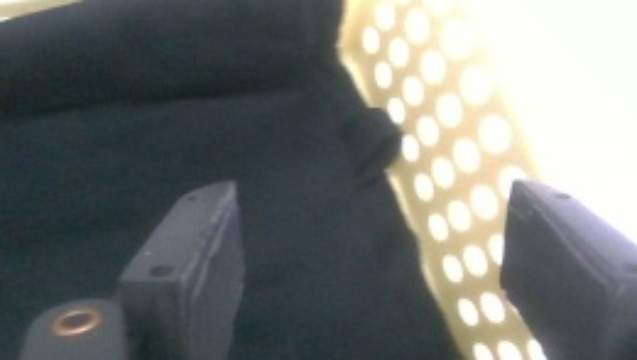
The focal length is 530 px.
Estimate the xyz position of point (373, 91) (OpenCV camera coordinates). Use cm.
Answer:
(2.2, -3.4, 20.9)

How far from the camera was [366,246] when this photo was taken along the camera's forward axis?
19.9 centimetres

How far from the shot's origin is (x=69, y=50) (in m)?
0.175

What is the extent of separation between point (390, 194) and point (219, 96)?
7.6cm

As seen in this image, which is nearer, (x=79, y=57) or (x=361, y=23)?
(x=79, y=57)

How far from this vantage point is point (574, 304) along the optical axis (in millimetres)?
80

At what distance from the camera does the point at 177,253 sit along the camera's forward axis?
7.6 centimetres

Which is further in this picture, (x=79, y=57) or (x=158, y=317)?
(x=79, y=57)

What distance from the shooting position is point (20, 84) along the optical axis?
0.586 ft

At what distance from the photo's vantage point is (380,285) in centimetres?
19.6

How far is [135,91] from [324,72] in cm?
7.3

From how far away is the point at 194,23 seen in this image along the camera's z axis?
18.2cm

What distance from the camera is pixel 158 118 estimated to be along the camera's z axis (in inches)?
7.83

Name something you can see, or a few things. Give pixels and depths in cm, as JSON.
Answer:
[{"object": "black cloth", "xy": [69, 162], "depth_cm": 18.9}]

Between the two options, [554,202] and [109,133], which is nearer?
[554,202]

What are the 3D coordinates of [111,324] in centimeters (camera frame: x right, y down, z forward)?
(-2.6, 1.8, 6.6)

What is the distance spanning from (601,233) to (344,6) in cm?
14.0

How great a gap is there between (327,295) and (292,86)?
0.082 meters
